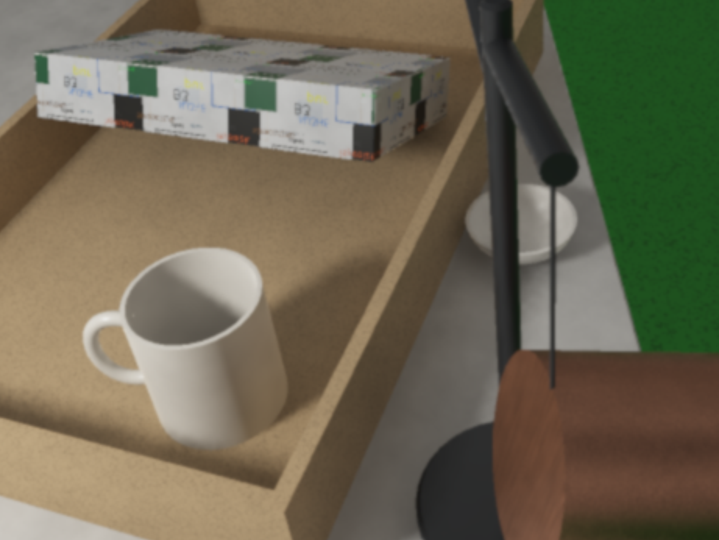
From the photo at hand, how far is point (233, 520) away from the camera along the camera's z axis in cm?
54.9

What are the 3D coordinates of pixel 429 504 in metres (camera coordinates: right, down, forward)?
(0.042, 0.138, 0.585)

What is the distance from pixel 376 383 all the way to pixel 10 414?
26.3cm

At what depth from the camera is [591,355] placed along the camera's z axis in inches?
15.79

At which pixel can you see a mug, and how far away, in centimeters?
(652, 464), 36.8 centimeters

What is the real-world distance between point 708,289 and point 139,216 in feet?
3.593

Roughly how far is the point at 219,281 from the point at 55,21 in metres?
0.625

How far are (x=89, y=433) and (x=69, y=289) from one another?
0.153m

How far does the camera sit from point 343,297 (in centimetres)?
73.7

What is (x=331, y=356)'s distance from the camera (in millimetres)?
695

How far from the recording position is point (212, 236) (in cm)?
80.9

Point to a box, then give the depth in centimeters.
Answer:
(247, 91), 75.4 centimeters

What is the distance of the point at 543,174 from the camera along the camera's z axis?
0.296 metres

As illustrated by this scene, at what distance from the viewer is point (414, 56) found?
0.869m

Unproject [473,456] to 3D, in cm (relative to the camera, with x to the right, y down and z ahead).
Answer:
(7.0, 11.4, 60.5)

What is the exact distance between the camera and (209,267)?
65.6 centimetres
